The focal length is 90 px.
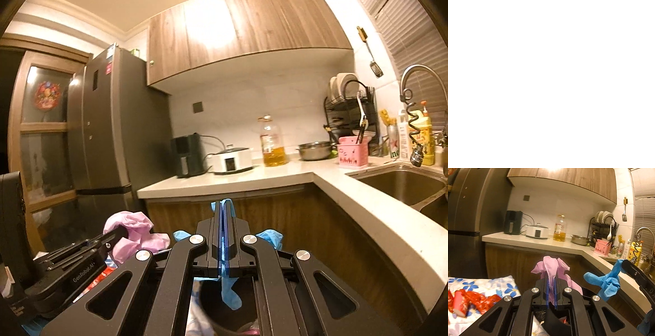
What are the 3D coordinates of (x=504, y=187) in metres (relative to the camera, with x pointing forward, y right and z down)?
(0.793, -0.587, -0.808)

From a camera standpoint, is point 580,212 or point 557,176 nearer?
point 557,176

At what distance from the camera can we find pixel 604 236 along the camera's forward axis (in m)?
1.043

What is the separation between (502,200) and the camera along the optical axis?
90.5cm

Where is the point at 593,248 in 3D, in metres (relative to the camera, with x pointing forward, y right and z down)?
(1.082, 0.538, -0.042)

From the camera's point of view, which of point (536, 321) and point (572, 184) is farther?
point (572, 184)

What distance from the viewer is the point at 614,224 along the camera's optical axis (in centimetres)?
95.1

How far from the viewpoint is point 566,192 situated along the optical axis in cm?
111.7

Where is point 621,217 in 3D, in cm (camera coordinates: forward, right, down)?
(85.7, 92.9, -44.6)

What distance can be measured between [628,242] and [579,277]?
25.76 inches

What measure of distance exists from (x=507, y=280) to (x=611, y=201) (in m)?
1.488

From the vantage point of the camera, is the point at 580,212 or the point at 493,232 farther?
the point at 580,212

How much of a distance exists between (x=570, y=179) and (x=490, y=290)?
1.249 metres

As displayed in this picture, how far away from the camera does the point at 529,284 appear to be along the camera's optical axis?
87.4cm

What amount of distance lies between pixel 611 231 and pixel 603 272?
778 mm

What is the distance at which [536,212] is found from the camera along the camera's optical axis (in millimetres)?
1193

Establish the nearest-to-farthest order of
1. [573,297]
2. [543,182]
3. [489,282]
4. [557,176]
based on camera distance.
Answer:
[573,297] < [489,282] < [557,176] < [543,182]

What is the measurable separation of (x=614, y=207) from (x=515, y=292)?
1.522 m

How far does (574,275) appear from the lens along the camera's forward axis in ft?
2.912

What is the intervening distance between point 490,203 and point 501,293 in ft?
2.791

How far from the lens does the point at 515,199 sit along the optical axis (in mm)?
1101

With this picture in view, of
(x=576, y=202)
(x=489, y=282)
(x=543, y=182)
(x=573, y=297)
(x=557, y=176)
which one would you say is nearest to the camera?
(x=573, y=297)

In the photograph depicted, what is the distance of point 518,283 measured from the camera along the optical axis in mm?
857
